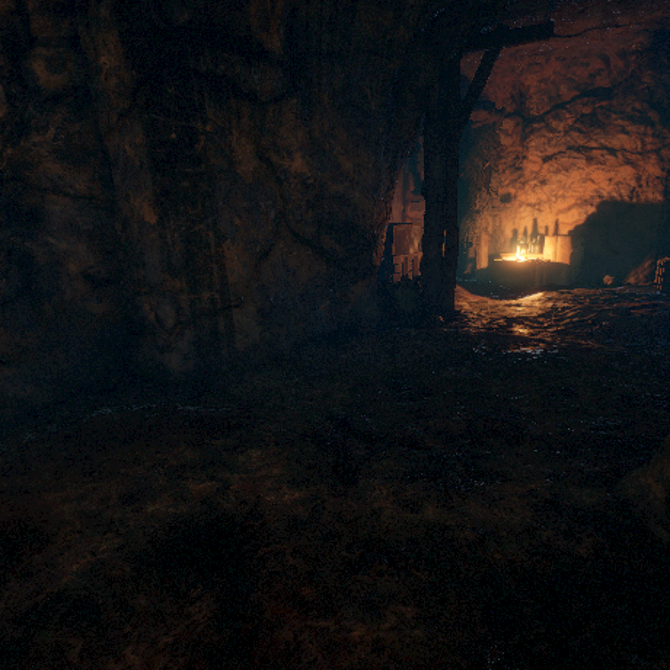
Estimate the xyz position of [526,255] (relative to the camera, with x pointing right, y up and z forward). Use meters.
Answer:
(4.32, 1.77, 11.07)

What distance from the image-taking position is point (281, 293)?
6.46 m

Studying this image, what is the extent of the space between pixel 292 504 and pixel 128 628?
1.17 meters

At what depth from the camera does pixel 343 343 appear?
7.04m

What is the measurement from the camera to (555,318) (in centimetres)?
788

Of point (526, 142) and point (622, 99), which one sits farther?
point (526, 142)

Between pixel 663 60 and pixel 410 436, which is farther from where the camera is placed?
pixel 663 60

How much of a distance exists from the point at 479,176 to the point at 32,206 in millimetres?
9745

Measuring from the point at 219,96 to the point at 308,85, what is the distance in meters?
1.39

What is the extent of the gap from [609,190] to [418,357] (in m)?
7.35

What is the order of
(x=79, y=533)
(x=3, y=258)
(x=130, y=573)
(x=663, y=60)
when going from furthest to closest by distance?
(x=663, y=60) > (x=3, y=258) > (x=79, y=533) > (x=130, y=573)

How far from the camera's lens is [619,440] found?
150 inches

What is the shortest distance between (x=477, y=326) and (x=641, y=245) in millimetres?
4928

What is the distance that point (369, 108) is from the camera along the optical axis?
6.88 meters

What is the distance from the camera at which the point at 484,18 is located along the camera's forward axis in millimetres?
6755

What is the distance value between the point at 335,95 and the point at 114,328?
172 inches

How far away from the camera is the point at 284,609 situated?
7.22ft

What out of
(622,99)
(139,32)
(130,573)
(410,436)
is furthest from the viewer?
(622,99)

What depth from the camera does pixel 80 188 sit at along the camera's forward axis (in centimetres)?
571

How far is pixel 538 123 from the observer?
1094cm

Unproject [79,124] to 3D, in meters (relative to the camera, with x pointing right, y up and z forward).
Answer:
(-3.06, 2.49, 5.53)

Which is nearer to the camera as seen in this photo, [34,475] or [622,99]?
[34,475]

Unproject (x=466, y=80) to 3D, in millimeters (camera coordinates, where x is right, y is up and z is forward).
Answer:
(2784, 5422, 10585)
